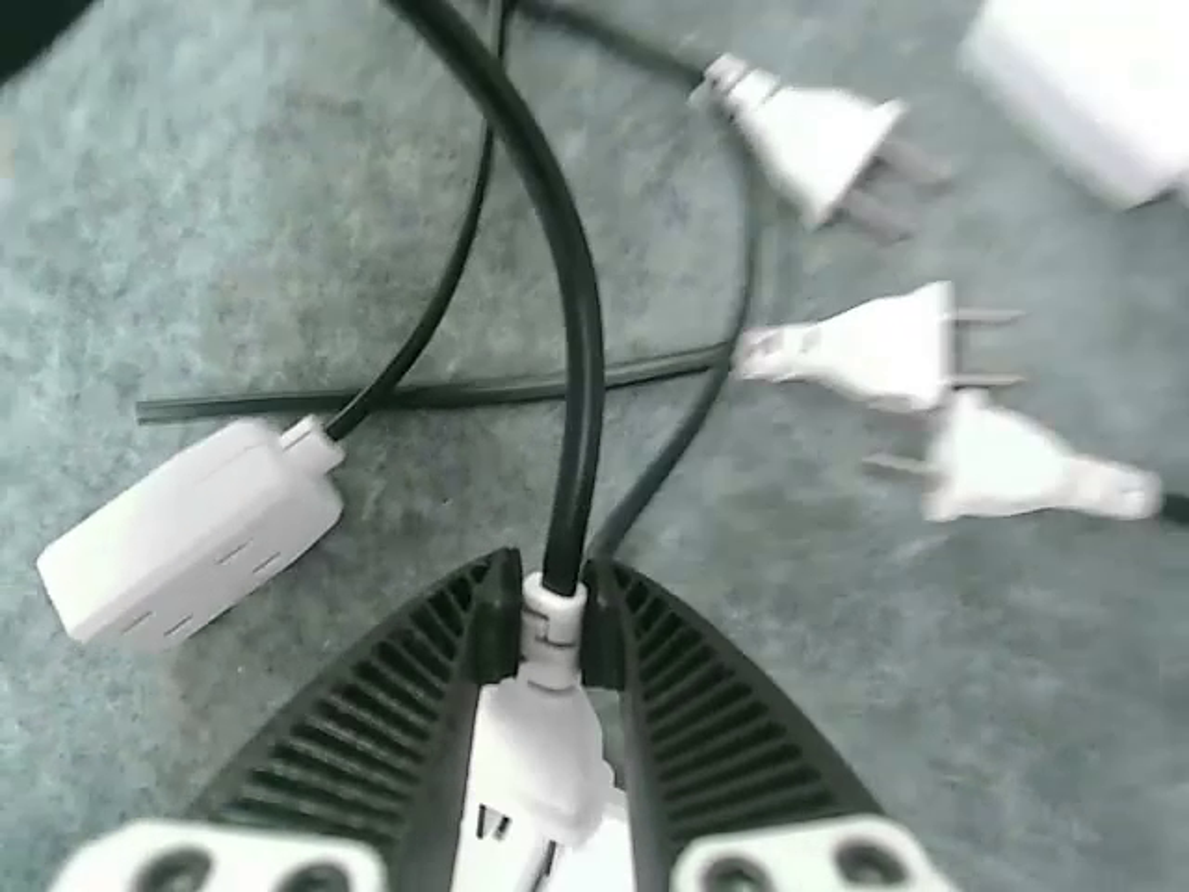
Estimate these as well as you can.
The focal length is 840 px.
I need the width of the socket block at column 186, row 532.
Roughly 32 mm

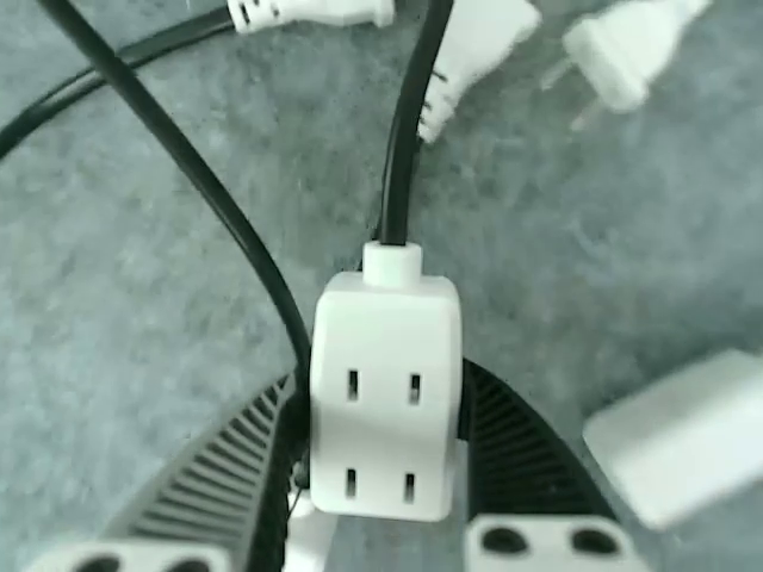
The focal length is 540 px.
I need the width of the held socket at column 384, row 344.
Roughly 31 mm

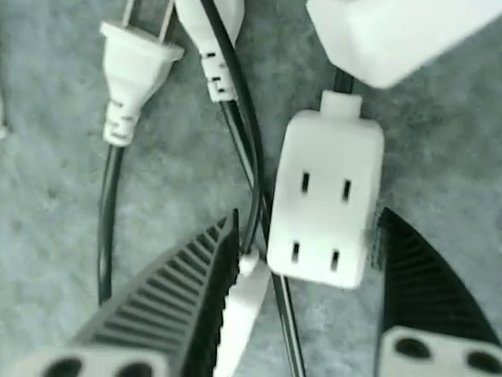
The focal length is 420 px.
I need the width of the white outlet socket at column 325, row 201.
Roughly 30 mm

